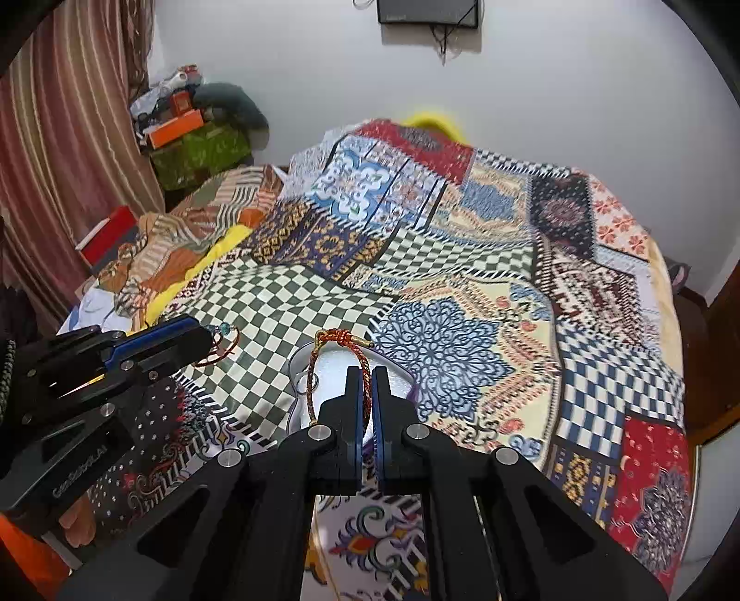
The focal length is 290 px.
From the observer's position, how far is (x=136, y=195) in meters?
1.18

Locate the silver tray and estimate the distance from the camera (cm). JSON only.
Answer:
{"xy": [338, 365], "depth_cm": 22.5}

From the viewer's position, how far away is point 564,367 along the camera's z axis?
18.4cm

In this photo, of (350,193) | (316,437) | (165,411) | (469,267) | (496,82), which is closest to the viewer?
(316,437)

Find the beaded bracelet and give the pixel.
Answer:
(223,341)

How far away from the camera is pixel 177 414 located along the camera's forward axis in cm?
21.7

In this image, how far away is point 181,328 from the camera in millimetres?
125

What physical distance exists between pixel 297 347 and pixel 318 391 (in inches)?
2.41

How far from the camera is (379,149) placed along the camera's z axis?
0.47m

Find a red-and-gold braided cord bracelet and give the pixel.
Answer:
(342,340)

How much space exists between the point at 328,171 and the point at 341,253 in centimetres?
16.6

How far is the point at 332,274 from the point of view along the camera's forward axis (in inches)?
13.66

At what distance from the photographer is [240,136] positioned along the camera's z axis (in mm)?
1297

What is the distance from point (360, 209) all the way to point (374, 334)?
24.9 centimetres

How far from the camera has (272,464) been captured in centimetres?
6.8

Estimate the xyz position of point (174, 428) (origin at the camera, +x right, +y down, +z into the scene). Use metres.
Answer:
(-0.172, 0.114, 0.204)

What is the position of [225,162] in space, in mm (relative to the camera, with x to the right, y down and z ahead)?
(-735, -776, 1287)

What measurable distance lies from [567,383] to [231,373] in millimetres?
293

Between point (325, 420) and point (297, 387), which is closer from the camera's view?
point (325, 420)

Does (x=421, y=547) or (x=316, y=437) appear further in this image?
(x=421, y=547)
